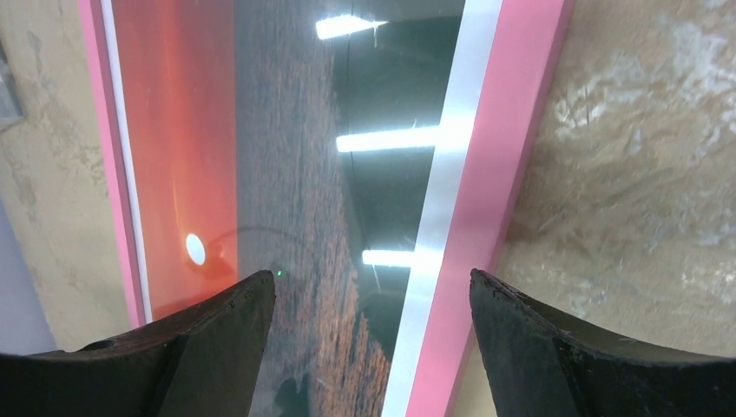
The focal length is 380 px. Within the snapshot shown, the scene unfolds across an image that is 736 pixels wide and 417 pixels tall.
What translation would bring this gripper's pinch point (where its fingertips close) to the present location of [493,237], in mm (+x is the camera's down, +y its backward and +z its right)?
(-16, -12, 52)

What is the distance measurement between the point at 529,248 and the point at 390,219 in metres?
0.066

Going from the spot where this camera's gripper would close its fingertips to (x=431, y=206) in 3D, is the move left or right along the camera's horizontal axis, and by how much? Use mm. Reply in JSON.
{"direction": "right", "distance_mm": 28}

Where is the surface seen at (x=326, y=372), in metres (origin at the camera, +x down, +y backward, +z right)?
(0.108, -0.255, -0.033)

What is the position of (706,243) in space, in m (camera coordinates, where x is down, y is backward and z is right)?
(0.010, -0.130, 0.116)

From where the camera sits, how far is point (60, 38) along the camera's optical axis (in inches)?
13.73

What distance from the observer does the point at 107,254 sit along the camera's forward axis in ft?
1.414

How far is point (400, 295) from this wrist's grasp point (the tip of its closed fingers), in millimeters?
55

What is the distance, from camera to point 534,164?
15.4cm

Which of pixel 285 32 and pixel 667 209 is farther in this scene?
pixel 285 32

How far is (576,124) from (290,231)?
16.9 cm

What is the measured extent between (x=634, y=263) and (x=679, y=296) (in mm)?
18

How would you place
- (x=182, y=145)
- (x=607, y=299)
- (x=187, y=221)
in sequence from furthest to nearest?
(x=187, y=221)
(x=182, y=145)
(x=607, y=299)

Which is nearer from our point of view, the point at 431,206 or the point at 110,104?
the point at 431,206

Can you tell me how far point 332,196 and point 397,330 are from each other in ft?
0.267

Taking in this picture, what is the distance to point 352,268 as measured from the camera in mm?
216

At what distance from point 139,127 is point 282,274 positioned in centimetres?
17.2

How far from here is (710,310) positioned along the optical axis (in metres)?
0.135

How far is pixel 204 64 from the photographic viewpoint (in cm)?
23.8

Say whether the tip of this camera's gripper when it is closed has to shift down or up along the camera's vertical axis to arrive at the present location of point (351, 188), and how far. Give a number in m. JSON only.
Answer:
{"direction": "up", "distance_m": 0.039}

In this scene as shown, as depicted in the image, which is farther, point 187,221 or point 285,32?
point 187,221

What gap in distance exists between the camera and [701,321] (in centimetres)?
13.7

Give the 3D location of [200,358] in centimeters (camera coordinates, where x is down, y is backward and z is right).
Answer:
(3.3, -8.4, -3.9)

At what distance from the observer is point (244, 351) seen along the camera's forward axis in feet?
0.367

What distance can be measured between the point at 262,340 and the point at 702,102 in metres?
0.166

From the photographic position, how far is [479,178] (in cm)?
15.6

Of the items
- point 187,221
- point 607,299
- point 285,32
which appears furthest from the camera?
point 187,221
